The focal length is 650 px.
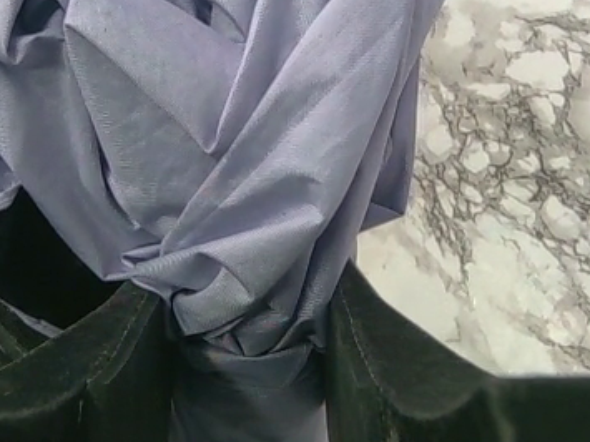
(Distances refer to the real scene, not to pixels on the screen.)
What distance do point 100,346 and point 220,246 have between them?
27 millimetres

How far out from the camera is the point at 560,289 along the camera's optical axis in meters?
0.469

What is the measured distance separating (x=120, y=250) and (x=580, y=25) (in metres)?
0.547

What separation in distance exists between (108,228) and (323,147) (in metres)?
0.044

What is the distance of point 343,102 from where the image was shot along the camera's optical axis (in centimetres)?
10.4

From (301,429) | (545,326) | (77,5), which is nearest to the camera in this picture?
(301,429)

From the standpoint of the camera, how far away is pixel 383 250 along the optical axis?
567mm

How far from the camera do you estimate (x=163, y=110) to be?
109mm

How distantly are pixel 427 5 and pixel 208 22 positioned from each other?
39mm

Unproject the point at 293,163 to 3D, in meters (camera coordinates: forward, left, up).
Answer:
(0.105, 0.000, 0.009)

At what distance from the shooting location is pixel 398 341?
91 mm

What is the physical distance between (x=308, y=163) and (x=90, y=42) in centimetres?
4.1

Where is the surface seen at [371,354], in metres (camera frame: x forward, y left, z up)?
(0.086, -0.010, -0.017)

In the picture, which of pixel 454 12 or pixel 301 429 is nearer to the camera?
pixel 301 429

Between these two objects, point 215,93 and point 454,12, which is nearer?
point 215,93

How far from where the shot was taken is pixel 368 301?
11.0 centimetres

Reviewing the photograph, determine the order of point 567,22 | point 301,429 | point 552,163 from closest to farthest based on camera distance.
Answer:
point 301,429 → point 552,163 → point 567,22

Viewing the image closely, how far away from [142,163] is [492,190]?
46.1cm

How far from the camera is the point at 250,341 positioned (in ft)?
0.301

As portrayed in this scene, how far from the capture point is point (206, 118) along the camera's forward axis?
0.350ft

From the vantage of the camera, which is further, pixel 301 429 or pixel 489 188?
pixel 489 188

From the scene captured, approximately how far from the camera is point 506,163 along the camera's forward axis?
1.763 ft

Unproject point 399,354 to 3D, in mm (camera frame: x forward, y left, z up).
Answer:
(86, -13, -17)
